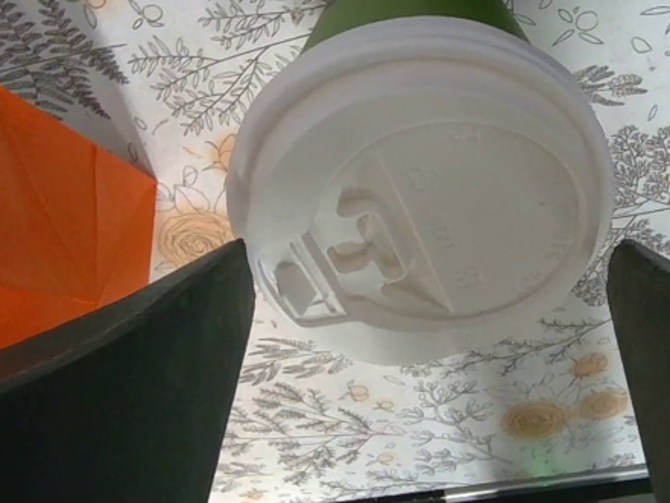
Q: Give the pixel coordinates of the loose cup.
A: <423, 180>
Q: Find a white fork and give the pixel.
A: Not in frame
